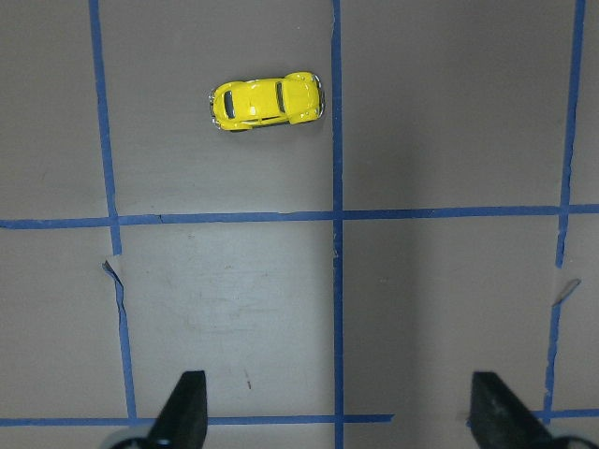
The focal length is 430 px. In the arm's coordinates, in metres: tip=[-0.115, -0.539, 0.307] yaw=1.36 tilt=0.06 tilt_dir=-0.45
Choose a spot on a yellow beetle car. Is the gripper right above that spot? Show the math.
Yellow beetle car: pixel (241, 105)
Going straight down, the gripper lands at: (317, 233)
Error right in the picture ≈ -0.072 m
Error up in the picture ≈ 0.132 m
Picture right, in the arm's axes = (cos(yaw), sin(yaw)) = (cos(1.36), sin(1.36)) = (0.209, 0.978)
Picture up, in the arm's axes = (-sin(yaw), cos(yaw)) = (-0.978, 0.209)
Move = error right × picture right + error up × picture up = -0.072 × (0.209, 0.978) + 0.132 × (-0.978, 0.209) = (-0.144, -0.043) m
Target = tip + move = (-0.115, -0.539) + (-0.144, -0.043) = (-0.259, -0.582) m
Distance to move = √((-0.144)² + (-0.043)²) = 0.150 m
Lined up (within 0.02 m)? 0.150 ≥ 0.02, so no
